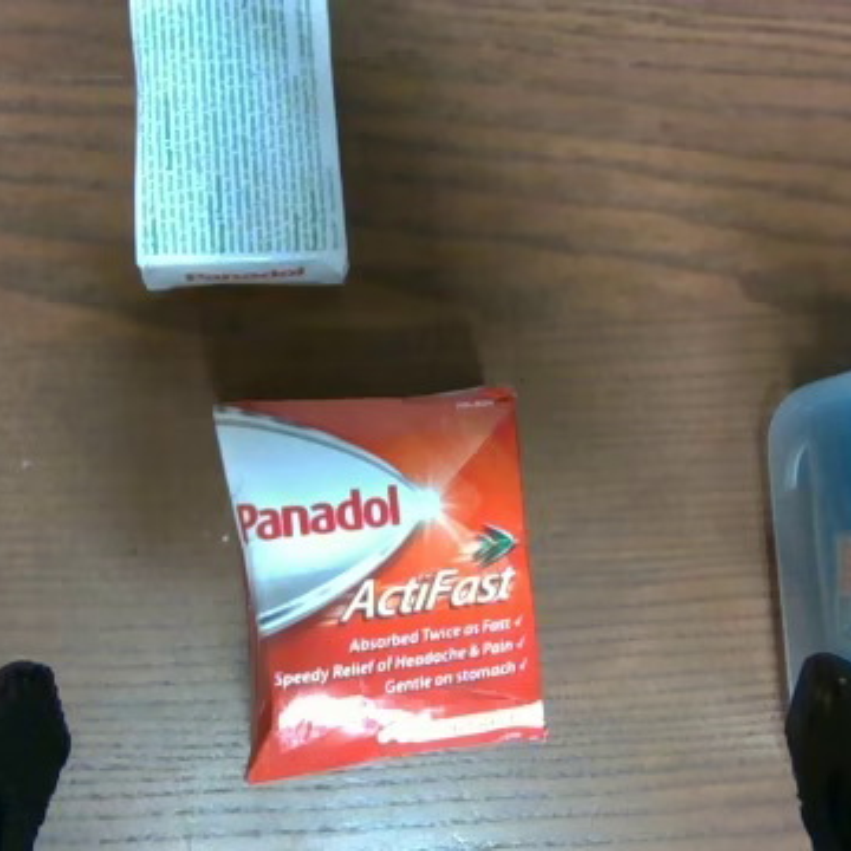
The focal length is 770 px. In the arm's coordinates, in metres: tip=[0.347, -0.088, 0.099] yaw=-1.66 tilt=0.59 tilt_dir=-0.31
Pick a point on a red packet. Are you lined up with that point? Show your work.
Red packet: pixel (372, 481)
Spot straight below the gripper: (352, 622)
Gap right in the picture ~ 0.003 m
Gap up in the picture ~ 0.030 m
Picture right, in the arm's axes = (cos(yaw), sin(yaw)) = (cos(-1.66), sin(-1.66)) = (-0.089, -0.996)
Picture up, in the arm's axes = (-sin(yaw), cos(yaw)) = (0.996, -0.089)
Move = gap right * picture right + gap up * picture up = 0.003 * (-0.089, -0.996) + 0.030 * (0.996, -0.089) = (0.030, -0.006) m
New position = tip + move = (0.347, -0.088) + (0.030, -0.006) = (0.377, -0.094) m
Distance to move = sqrt(0.030**2 + (-0.006)**2) = 0.031 m
Lined up (within 0.02 m)? 0.031 >= 0.02, so no
